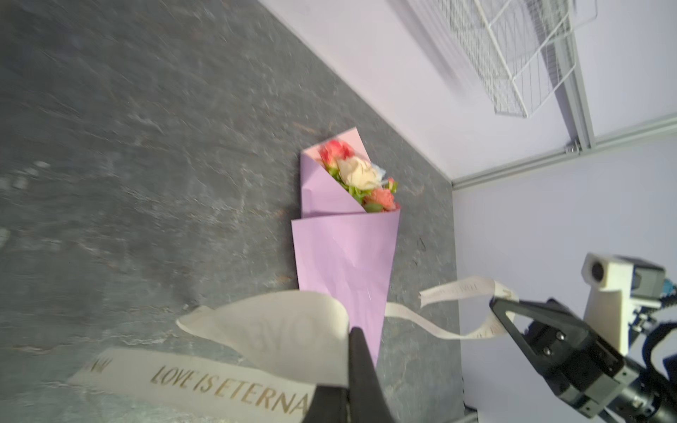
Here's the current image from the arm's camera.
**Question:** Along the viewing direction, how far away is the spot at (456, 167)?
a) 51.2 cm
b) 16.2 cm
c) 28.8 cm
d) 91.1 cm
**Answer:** d

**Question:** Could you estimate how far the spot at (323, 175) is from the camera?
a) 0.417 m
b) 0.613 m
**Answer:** a

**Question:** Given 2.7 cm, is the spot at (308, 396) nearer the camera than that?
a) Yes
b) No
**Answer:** b

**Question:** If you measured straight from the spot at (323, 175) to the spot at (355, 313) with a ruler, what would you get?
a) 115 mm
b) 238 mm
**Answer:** b

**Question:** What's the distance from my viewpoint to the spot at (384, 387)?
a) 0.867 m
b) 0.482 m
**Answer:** b

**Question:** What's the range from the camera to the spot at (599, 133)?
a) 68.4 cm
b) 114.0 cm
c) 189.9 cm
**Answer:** a

